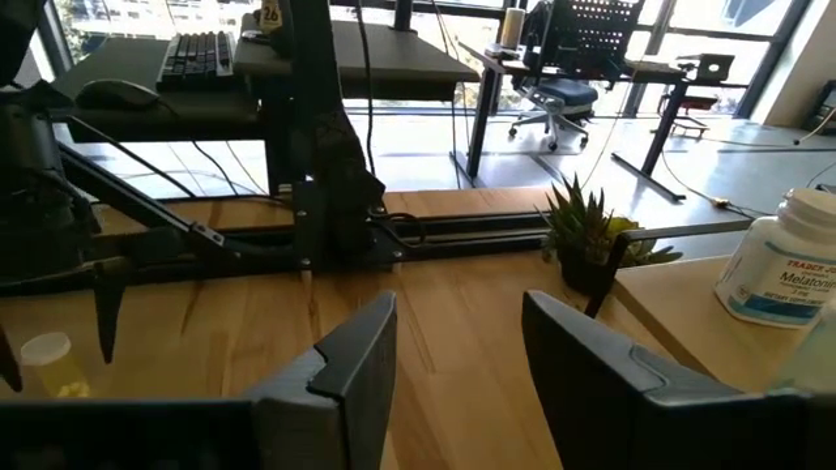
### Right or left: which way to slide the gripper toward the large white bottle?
Pretty sure it's right.

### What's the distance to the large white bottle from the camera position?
24.9 cm or so.

